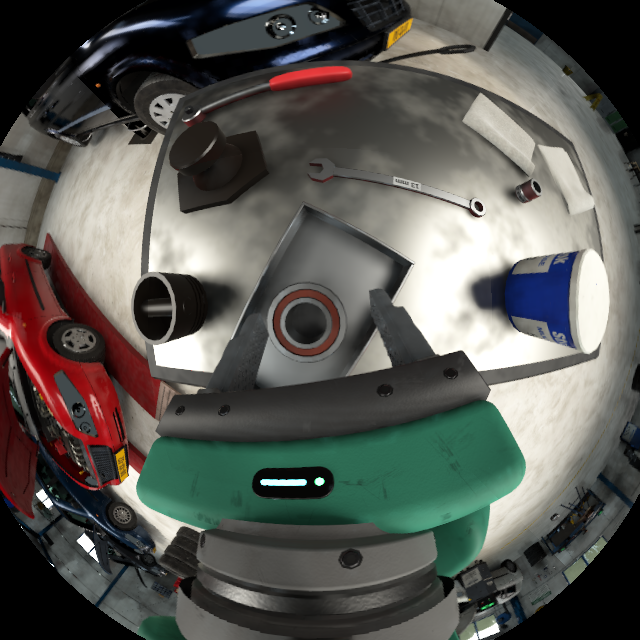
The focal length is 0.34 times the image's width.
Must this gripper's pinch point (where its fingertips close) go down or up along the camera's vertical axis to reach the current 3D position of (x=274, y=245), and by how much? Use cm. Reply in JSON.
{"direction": "up", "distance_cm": 7.5}

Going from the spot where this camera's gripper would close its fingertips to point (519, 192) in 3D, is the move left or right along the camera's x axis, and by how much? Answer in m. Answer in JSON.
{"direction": "right", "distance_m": 0.272}

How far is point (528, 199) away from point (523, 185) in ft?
0.067

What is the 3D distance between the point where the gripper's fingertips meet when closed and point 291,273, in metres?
0.084

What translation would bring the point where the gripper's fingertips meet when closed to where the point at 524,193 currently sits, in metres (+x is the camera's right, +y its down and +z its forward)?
(0.274, -0.163, 0.011)

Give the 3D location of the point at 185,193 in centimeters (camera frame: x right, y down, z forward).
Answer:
(-17.0, -16.0, 20.9)

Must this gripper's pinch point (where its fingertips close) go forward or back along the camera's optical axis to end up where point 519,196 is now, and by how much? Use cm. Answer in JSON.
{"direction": "forward", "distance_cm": 2.2}

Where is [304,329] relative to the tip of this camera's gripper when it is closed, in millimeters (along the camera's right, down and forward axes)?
(-13, 14, 73)

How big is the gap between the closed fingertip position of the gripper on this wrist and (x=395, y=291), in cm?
8.6

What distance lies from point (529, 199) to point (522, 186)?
0.79 inches

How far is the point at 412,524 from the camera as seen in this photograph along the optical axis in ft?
0.087

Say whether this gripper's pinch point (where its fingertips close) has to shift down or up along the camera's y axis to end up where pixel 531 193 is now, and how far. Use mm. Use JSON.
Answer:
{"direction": "up", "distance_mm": 159}

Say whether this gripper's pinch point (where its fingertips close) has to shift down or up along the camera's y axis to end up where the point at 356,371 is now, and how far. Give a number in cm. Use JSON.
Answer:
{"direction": "down", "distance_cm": 6.0}

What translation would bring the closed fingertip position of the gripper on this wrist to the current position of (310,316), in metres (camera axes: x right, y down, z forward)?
(-0.007, 0.001, 0.071)

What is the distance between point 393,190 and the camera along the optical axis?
202mm

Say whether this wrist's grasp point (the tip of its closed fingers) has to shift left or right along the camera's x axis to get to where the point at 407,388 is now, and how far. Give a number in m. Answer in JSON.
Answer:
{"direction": "right", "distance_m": 0.027}

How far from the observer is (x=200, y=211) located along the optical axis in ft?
0.728

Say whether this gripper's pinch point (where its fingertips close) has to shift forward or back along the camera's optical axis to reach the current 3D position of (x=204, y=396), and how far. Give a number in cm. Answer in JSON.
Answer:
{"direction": "back", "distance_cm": 8.3}

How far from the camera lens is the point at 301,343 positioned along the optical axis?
19.8 cm

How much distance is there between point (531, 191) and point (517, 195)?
0.028 metres
